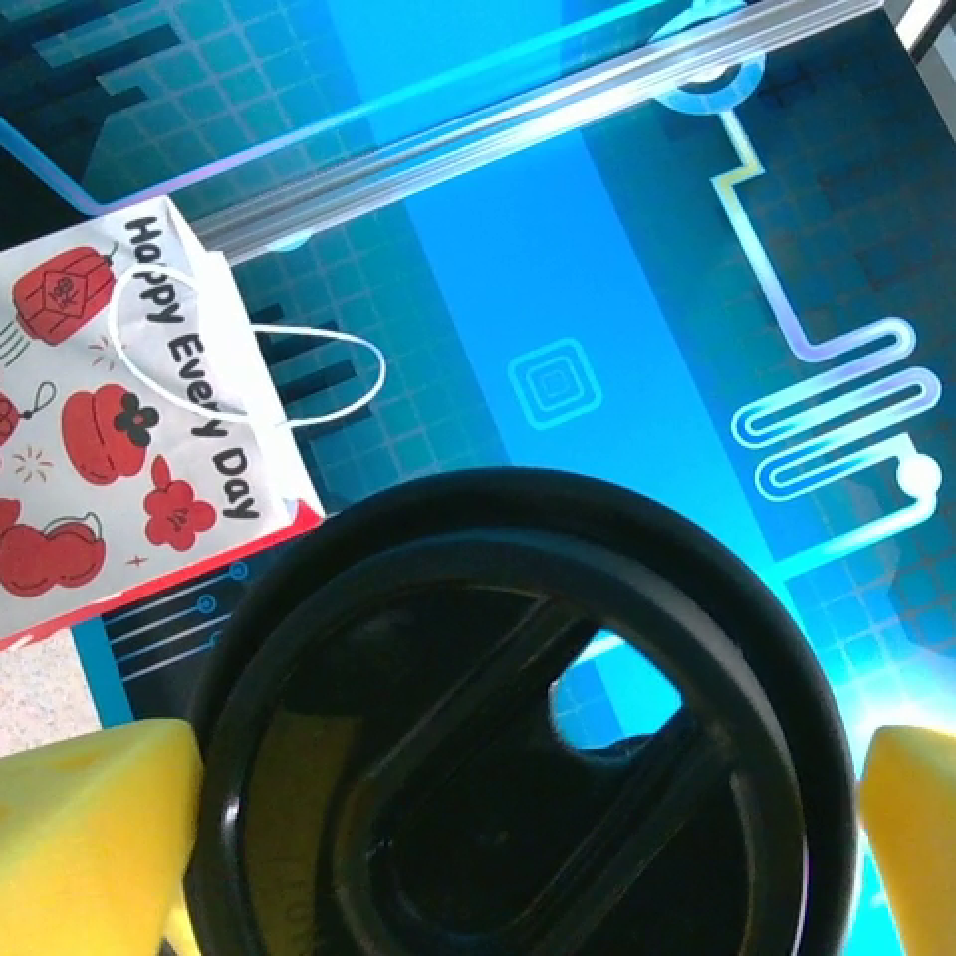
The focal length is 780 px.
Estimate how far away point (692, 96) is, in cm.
77.2
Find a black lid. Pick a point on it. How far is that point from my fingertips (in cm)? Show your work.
Where the fingertips would meet: at (528, 761), depth ≈ 9.3 cm
Black lid: at (518, 737), depth ≈ 9.4 cm
Ahead = object depth - fingertip depth = 9.4 - 9.3 = 0.1 cm
Right of the fingertips ≈ -0.1 cm
Down from the fingertips ≈ -0.2 cm
Distance = √(ahead² + right² + down²) = √(0.1² + (-0.1)² + (-0.2)²) = 0.2 cm
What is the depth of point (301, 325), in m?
0.760
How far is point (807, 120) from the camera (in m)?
0.767
